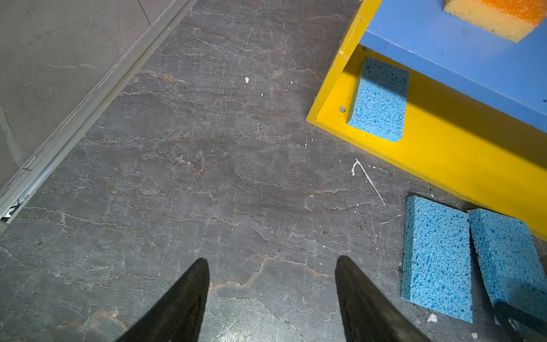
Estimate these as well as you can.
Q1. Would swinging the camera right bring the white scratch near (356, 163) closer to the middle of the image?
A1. Yes

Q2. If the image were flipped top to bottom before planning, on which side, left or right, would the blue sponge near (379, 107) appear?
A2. Right

